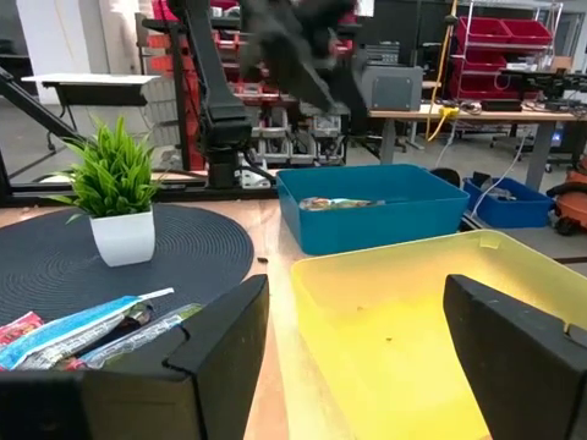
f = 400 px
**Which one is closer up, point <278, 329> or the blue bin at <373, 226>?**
Looks like point <278, 329>.

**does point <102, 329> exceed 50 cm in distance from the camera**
no

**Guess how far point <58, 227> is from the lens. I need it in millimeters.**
Depth: 579 mm.

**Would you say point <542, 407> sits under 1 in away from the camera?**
no

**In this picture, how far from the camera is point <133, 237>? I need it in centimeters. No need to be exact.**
Looks like 47 cm.

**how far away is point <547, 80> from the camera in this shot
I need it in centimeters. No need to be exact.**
I'd say 324 cm.

